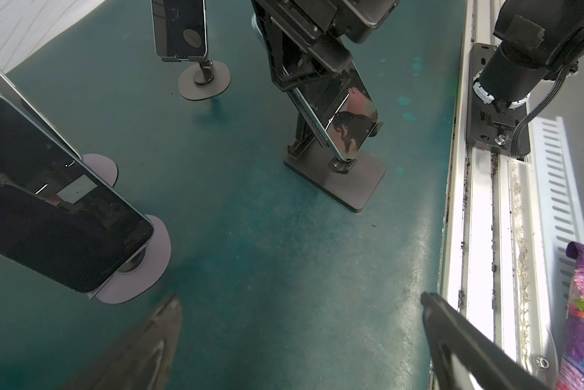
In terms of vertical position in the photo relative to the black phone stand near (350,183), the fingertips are further down.
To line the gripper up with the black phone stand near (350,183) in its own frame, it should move 58 millimetres right and 62 millimetres down.
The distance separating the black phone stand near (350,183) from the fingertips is 211 millimetres.
